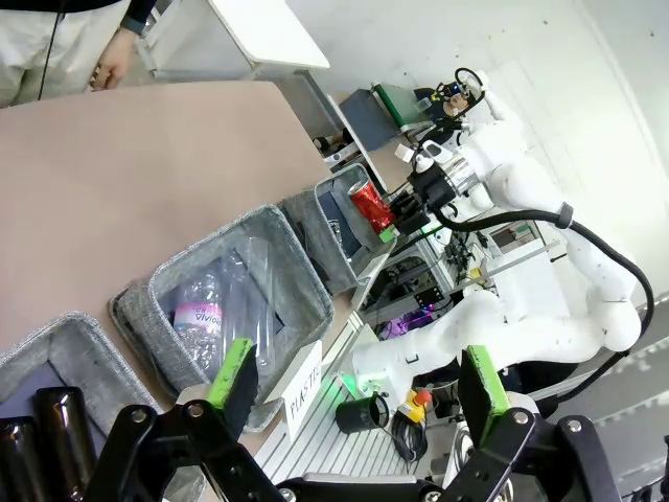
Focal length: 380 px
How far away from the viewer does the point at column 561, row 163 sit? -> around 2.77 meters
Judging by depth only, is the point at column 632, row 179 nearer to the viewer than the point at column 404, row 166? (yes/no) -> no
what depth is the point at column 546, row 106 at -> around 2.65 meters
